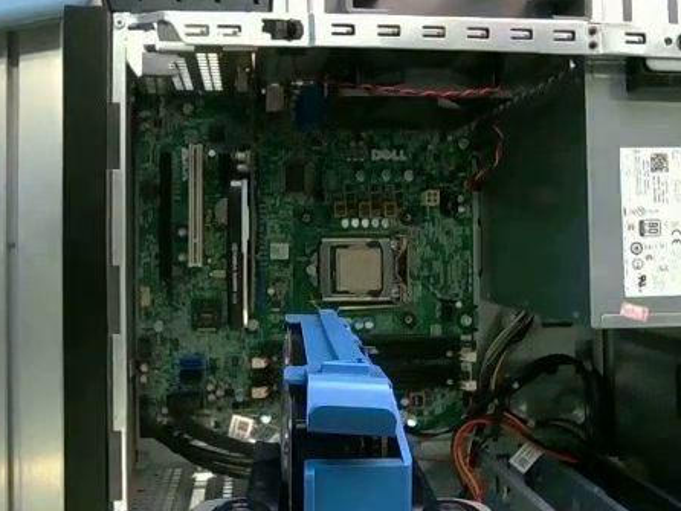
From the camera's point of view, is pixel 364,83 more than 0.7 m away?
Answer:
No.
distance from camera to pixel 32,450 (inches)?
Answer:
Depth: 16.7 in.
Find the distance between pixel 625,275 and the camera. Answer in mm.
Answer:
Approximately 319 mm.
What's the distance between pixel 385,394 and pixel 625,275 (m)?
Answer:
It's about 0.246 m.
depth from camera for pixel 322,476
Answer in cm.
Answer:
11.3 cm.
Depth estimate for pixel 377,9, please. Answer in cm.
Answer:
Close to 41.5 cm.
